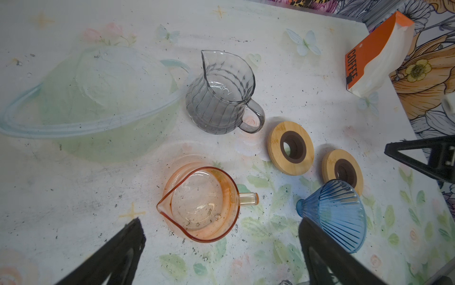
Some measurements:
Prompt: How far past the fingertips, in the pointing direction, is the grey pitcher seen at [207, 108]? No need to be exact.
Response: 0.17 meters

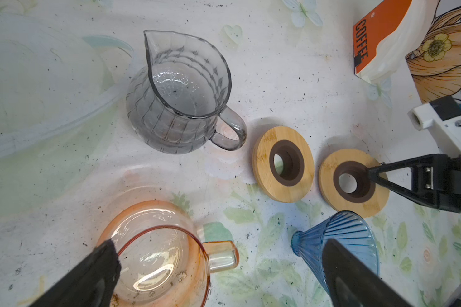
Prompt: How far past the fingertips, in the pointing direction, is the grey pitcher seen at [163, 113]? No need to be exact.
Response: 0.12 meters

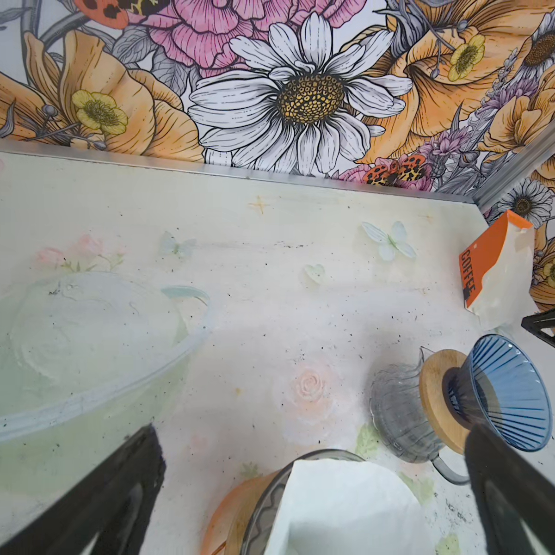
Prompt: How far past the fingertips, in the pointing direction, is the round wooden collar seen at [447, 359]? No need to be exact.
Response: 0.21 meters

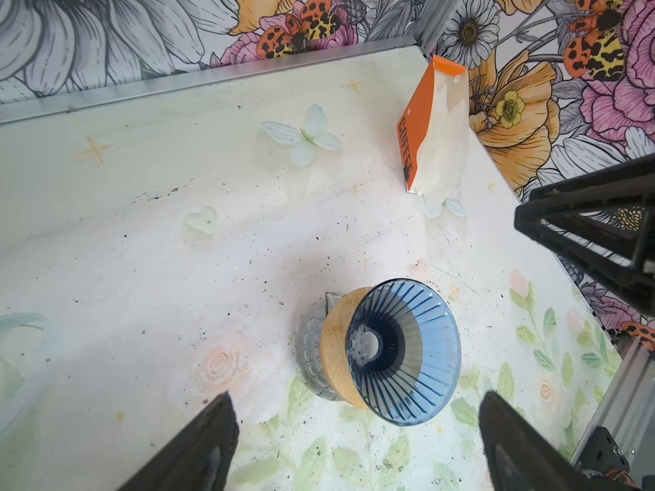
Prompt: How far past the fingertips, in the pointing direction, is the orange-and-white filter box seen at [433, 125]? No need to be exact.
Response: 0.36 meters

